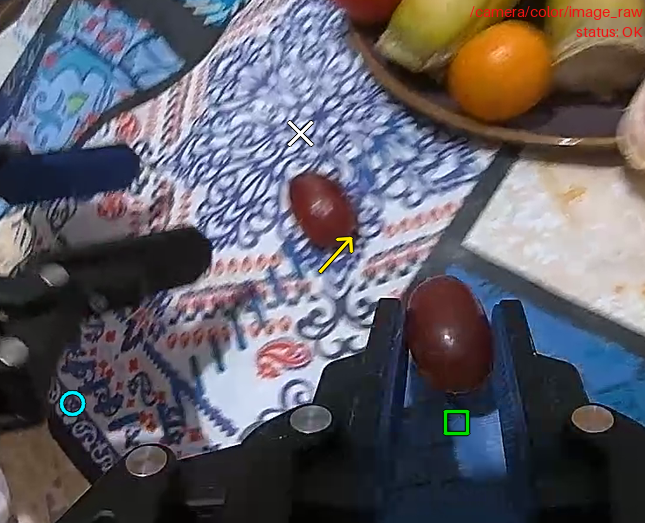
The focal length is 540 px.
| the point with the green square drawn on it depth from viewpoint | 139 millimetres |
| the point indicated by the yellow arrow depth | 175 millimetres |
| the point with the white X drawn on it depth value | 205 millimetres |
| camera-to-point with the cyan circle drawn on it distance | 178 millimetres |
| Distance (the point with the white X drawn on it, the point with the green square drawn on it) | 123 millimetres |
